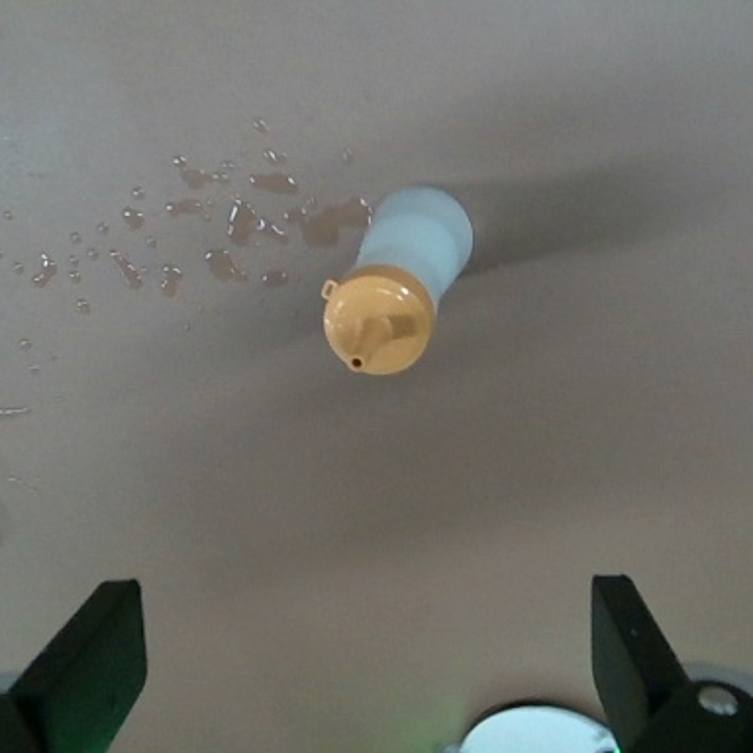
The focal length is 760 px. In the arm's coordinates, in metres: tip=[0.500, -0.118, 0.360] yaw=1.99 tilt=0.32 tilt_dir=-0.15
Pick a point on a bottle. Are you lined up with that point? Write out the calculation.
Bottle: at (418, 240)
Going straight down, the gripper lands at: (495, 194)
Gap right in the picture ~ -0.037 m
Gap up in the picture ~ -0.007 m
Picture right, in the arm's axes = (cos(yaw), sin(yaw)) = (cos(1.99), sin(1.99)) = (-0.407, 0.913)
Picture up, in the arm's axes = (-sin(yaw), cos(yaw)) = (-0.913, -0.407)
Move = gap right * picture right + gap up * picture up = -0.037 * (-0.407, 0.913) + (-0.007) * (-0.913, -0.407) = (0.021, -0.031) m
Target = tip + move = (0.500, -0.118) + (0.021, -0.031) = (0.521, -0.149) m
Length of the move = sqrt(0.021**2 + (-0.031)**2) = 0.037 m
Lined up (within 0.02 m)? 0.037 >= 0.02, so no
